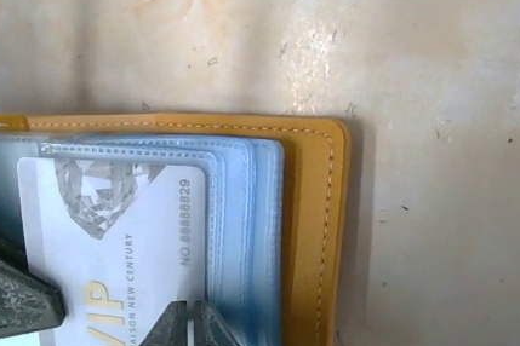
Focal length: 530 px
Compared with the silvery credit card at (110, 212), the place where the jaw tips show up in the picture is lower.
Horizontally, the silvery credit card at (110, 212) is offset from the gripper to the left.
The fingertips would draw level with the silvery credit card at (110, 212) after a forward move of 2.0 cm.
